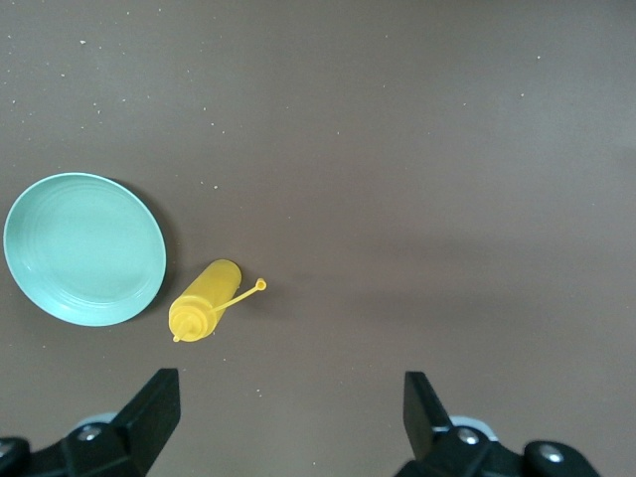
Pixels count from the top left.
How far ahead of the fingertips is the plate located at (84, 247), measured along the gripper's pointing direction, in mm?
339 millimeters.

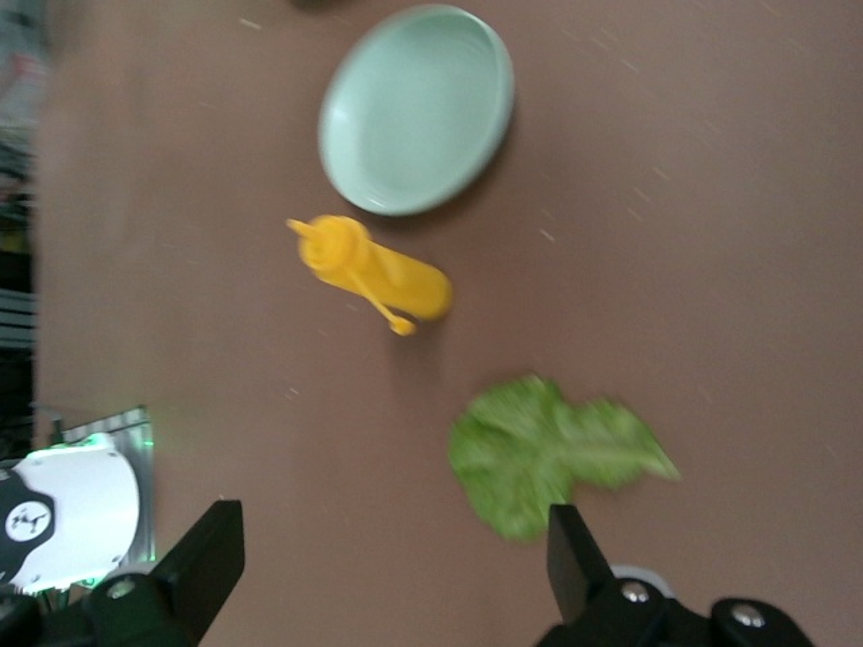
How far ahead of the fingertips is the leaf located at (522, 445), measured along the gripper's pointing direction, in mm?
223 millimeters.

